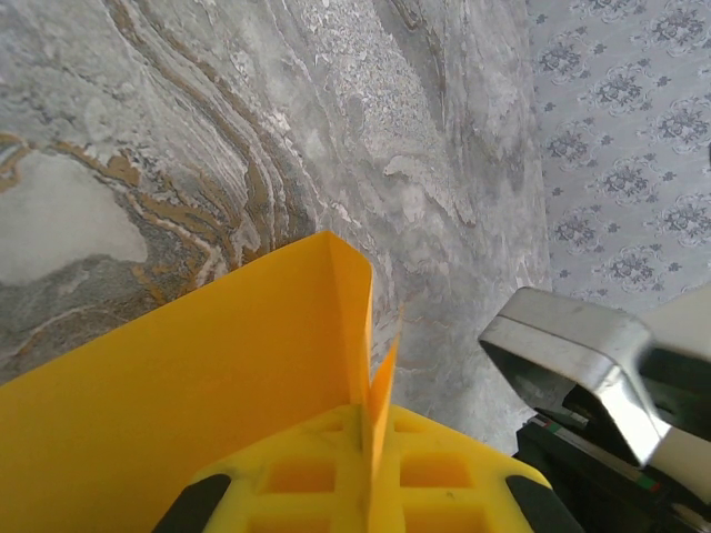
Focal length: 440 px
nearer the camera, the spot at pixel (251, 74) or the spot at pixel (86, 513):
the spot at pixel (86, 513)
the spot at pixel (298, 30) distance from viewpoint:
11.6 cm
distance to the spot at pixel (329, 310) minus distance to the spot at pixel (31, 18):
5.4 cm
